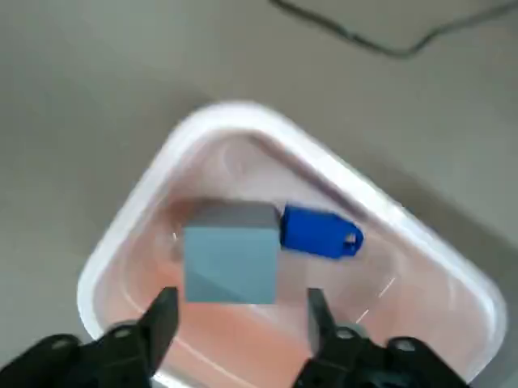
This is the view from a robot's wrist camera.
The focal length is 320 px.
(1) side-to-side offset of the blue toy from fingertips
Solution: Right: 7.3cm.
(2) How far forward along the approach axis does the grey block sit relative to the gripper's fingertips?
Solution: Roughly 12.2cm.
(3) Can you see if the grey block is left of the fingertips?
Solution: Yes.
